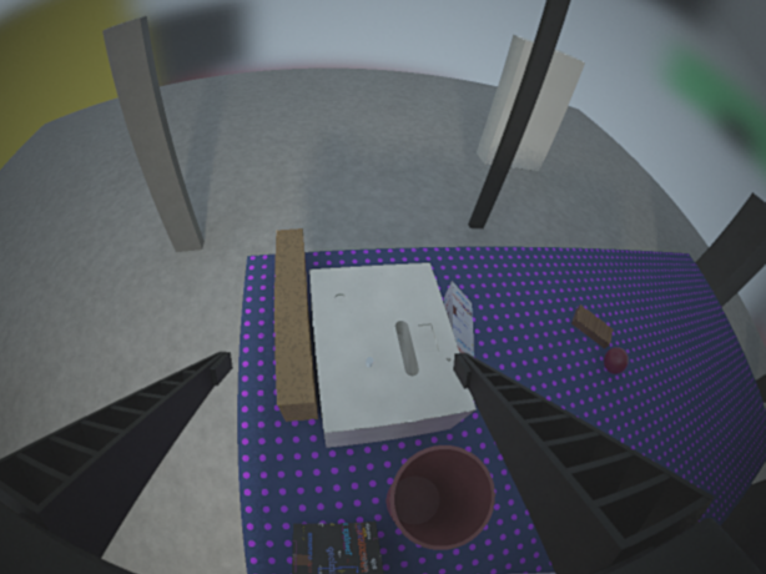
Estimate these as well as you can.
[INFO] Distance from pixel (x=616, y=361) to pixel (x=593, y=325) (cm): 7.3
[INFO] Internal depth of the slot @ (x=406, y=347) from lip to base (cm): 2.6
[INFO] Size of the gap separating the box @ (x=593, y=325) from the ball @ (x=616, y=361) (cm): 1.1
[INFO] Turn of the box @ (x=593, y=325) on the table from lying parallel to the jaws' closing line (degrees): 39
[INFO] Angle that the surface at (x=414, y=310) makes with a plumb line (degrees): 90
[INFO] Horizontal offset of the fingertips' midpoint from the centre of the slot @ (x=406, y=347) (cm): 10.6
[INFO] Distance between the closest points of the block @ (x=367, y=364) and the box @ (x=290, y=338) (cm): 0.5
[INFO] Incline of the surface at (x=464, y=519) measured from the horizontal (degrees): 83
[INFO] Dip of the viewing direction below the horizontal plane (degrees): 52
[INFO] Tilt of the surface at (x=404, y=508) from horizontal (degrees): 0
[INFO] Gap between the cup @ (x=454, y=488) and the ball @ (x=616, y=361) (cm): 29.6
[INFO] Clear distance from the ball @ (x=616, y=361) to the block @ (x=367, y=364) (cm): 26.0
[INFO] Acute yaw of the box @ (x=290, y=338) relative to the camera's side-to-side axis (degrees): 79
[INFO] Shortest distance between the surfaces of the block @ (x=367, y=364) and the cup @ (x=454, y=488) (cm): 3.2
